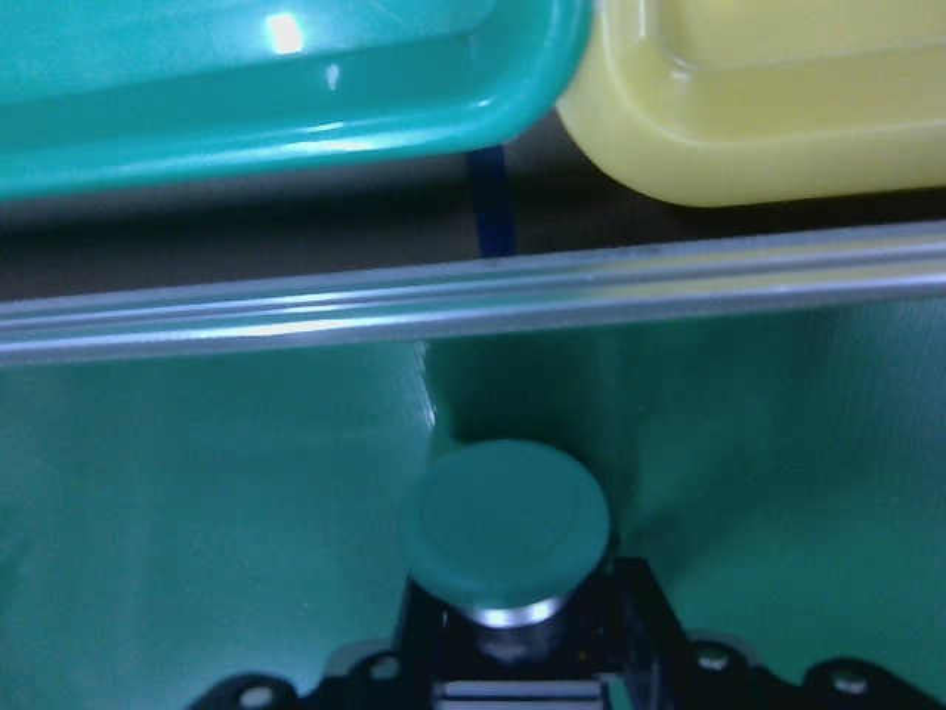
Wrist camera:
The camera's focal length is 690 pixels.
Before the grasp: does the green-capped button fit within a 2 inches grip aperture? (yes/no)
Yes
